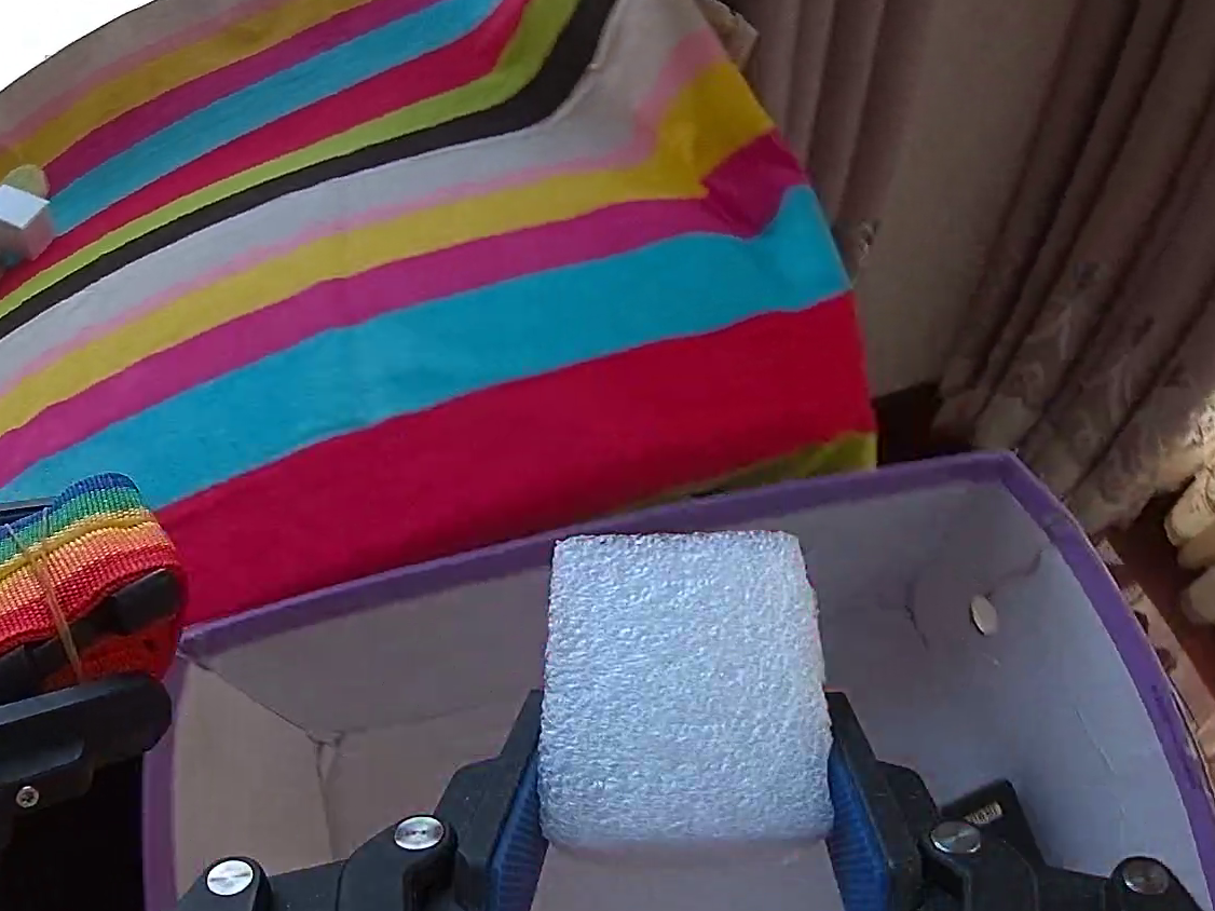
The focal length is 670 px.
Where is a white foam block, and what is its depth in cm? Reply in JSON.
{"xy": [685, 684], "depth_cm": 9.6}
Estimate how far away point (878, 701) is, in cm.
27.3
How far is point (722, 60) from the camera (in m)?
0.264
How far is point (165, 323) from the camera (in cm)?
25.3
